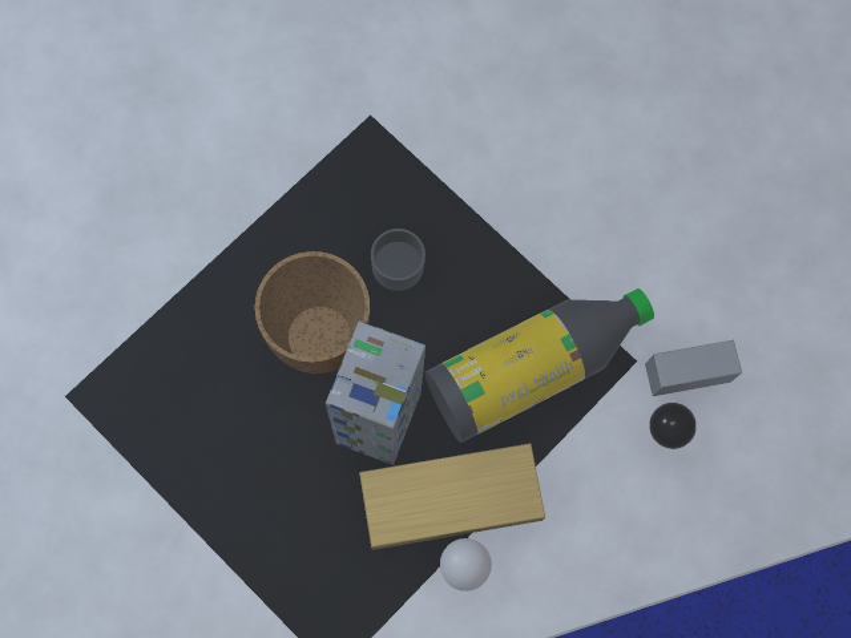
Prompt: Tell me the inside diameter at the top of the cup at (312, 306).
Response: 8.4 cm

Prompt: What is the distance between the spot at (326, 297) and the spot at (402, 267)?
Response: 7.5 cm

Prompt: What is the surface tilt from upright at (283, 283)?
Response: 5 degrees

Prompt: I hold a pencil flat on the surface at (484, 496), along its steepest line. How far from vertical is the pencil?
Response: 90 degrees

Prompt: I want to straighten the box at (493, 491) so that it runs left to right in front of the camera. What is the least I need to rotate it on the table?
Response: 10 degrees

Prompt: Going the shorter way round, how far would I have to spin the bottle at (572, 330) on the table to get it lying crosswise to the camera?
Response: 28 degrees

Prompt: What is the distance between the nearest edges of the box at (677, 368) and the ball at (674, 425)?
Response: 1.1 cm

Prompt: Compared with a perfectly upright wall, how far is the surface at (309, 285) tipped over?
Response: 10 degrees

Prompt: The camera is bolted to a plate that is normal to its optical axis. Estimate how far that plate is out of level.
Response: 15 degrees

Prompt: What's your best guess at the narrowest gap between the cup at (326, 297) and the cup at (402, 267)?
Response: 3.2 cm

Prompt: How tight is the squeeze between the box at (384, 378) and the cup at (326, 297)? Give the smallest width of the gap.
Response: 0.4 cm

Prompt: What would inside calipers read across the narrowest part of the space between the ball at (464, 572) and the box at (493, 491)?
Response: 0.5 cm

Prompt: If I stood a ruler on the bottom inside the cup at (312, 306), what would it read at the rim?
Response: 10.0 cm

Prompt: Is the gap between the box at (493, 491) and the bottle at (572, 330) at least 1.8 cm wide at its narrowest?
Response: no

